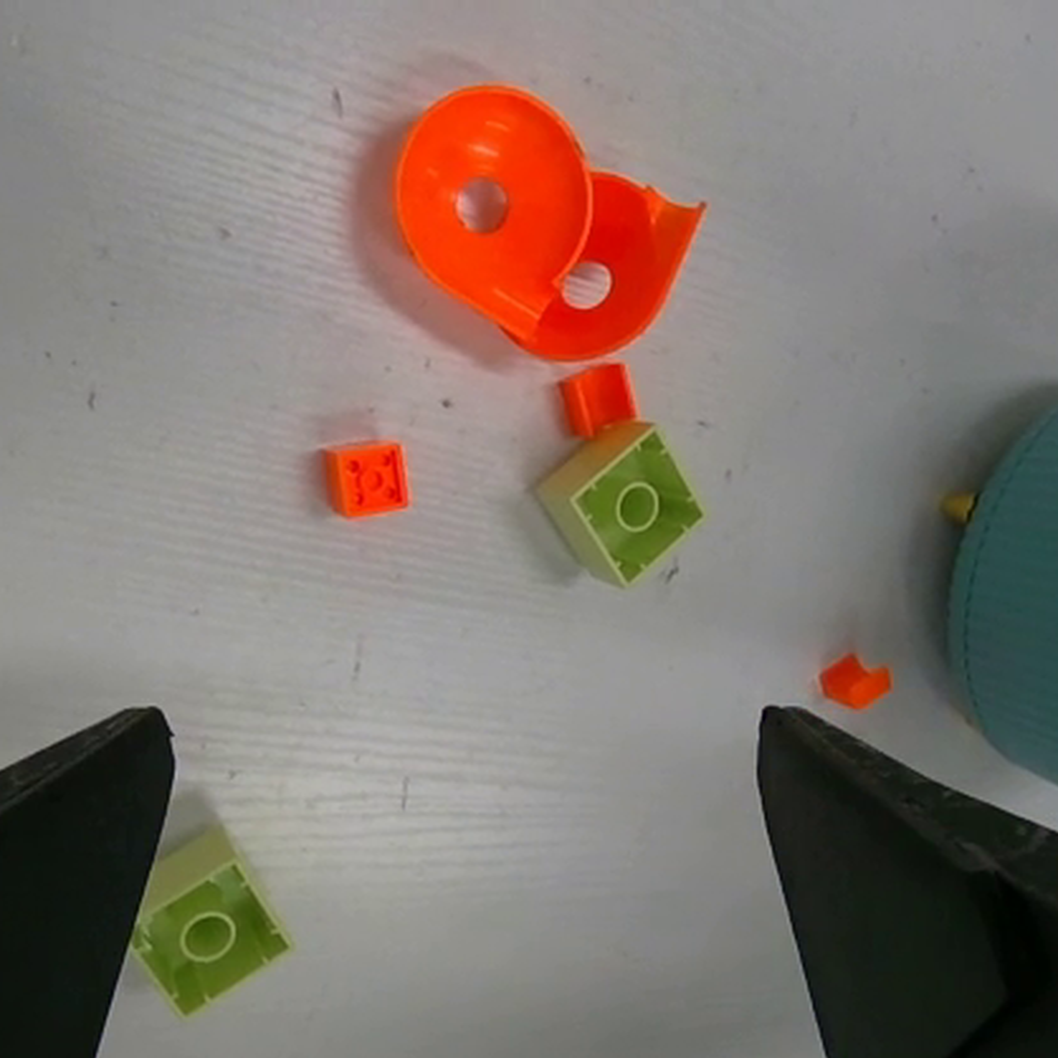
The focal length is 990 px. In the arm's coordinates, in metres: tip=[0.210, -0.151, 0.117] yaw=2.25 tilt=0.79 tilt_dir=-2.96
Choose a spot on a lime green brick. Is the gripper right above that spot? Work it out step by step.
Lime green brick: at (621, 504)
Spot straight below the gripper: (282, 602)
Offset right in the image ≈ 0.090 m
Offset up in the image ≈ 0.021 m
Image right, in the arm's axes = (cos(yaw), sin(yaw)) = (cos(2.25), sin(2.25)) = (-0.628, 0.778)
Image up, in the arm's axes = (-sin(yaw), cos(yaw)) = (-0.778, -0.628)
Move = offset right × image right + offset up × image up = 0.090 × (-0.628, 0.778) + 0.021 × (-0.778, -0.628) = (-0.073, 0.057) m
Target = tip + move = (0.210, -0.151) + (-0.073, 0.057) = (0.137, -0.094) m
Distance to move = √((-0.073)² + 0.057²) = 0.093 m
Lined up (within 0.02 m)? 0.093 ≥ 0.02, so no
